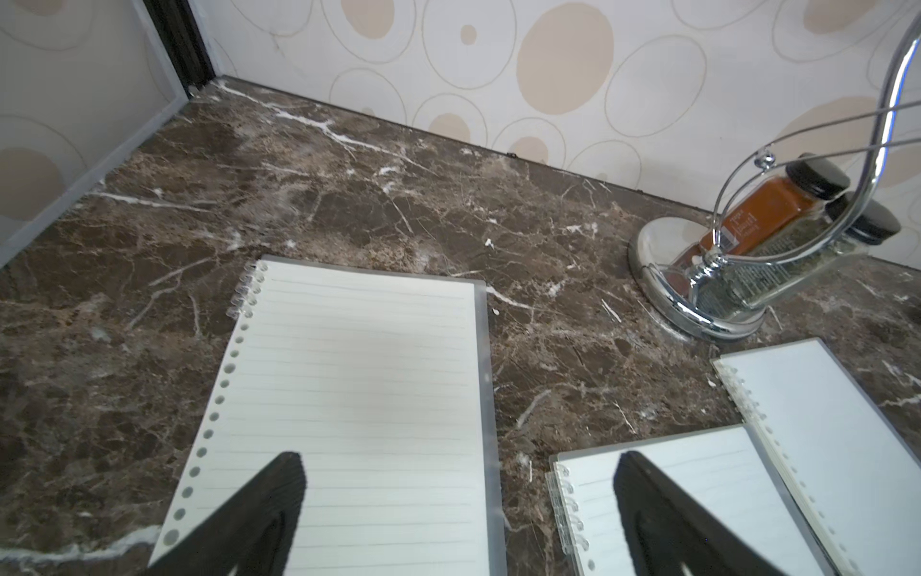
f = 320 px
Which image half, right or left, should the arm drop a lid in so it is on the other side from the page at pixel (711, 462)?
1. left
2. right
1. left
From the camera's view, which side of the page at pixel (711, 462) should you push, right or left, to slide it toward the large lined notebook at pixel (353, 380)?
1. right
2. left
1. right
